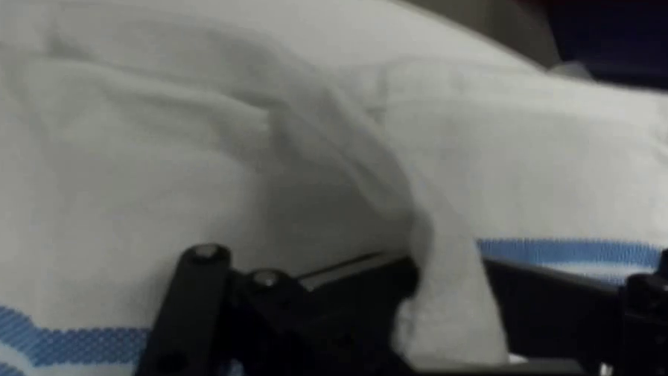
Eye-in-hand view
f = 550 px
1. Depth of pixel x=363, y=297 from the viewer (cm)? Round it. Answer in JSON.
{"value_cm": 12}
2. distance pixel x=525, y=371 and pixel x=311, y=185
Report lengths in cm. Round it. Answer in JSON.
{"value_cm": 8}
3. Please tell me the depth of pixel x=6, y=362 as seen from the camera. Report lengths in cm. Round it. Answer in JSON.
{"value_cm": 15}
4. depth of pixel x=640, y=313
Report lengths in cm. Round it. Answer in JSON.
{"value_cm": 11}
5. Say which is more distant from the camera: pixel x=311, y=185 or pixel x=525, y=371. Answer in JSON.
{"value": "pixel x=311, y=185"}
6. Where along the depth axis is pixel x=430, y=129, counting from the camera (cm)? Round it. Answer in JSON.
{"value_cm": 17}
